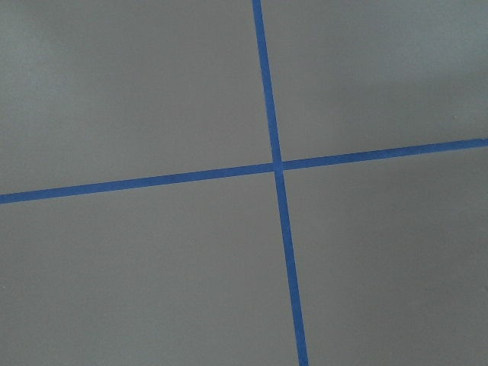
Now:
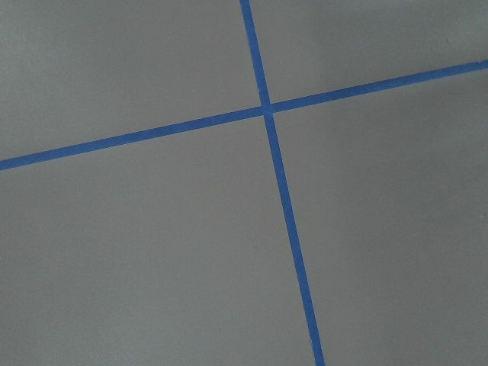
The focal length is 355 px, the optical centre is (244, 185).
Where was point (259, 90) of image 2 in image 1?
[272, 148]
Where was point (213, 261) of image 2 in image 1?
[212, 311]
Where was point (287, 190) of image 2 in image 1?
[292, 245]
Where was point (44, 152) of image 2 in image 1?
[62, 187]
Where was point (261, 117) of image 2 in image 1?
[272, 173]
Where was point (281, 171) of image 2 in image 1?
[287, 227]
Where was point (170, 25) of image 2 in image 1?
[195, 82]
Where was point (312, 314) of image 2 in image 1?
out of view
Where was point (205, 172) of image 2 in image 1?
[213, 221]
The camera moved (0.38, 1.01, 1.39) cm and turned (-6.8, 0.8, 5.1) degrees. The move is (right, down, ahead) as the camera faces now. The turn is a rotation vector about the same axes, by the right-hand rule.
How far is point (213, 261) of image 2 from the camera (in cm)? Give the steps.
In image 1: (212, 311)
Lens distortion: small
Corrected for the turn = (212, 311) rotated by (6.8, -0.8, -5.1) degrees = (217, 268)
Shift in y = 268 - 261 = 7 px, too small to triangulate
Estimated depth ≈ 38.2 cm
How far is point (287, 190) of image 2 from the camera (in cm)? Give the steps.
In image 1: (292, 245)
Lens distortion: small
Corrected for the turn = (292, 245) rotated by (6.8, -0.8, -5.1) degrees = (290, 198)
Shift in y = 198 - 190 = 8 px, too small to triangulate
Estimated depth ≈ 38.2 cm
